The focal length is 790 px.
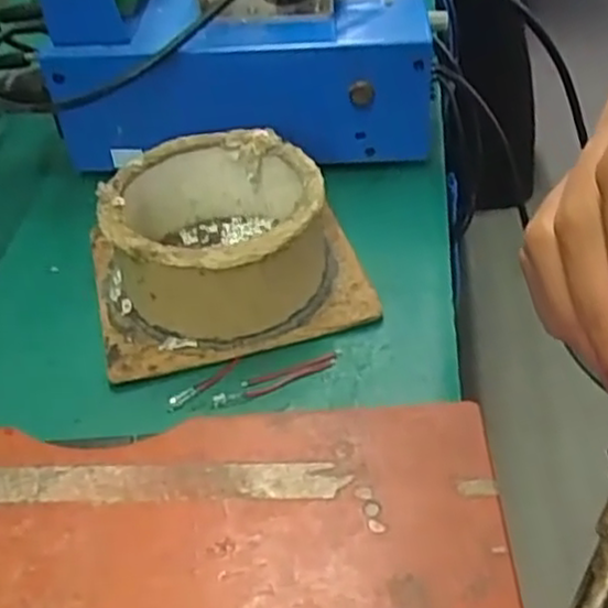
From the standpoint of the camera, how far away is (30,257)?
1.224 feet

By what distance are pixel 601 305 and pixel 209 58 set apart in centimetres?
23.5

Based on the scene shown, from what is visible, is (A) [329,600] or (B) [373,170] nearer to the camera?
(A) [329,600]

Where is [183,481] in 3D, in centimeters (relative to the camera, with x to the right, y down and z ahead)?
(-3.4, 5.1, 22.9)

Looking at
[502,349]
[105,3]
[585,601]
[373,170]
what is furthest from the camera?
[502,349]

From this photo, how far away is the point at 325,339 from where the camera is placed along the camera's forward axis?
0.32 metres

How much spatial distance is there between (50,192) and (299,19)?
0.506 feet

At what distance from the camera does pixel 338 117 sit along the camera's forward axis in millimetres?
373

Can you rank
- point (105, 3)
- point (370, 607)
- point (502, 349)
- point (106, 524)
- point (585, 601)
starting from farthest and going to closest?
point (502, 349) > point (105, 3) > point (106, 524) > point (370, 607) > point (585, 601)

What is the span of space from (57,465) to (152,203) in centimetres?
14.3

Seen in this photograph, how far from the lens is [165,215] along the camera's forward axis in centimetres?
35.6

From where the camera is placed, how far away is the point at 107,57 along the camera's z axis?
35.7 centimetres

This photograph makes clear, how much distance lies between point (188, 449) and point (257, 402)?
6.3 centimetres

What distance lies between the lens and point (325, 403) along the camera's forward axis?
297 mm

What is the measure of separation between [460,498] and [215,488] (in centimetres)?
6.9

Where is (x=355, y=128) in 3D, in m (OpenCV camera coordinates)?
(0.025, -0.084, 0.377)

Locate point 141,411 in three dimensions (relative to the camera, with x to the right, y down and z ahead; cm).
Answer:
(-6.0, 4.0, 29.7)

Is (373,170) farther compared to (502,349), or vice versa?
(502,349)

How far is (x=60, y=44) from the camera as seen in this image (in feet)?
1.18

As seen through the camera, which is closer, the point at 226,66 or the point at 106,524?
the point at 106,524

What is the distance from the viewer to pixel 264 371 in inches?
12.04

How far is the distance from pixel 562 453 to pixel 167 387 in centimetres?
104.9

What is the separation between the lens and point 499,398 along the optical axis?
120.4 centimetres
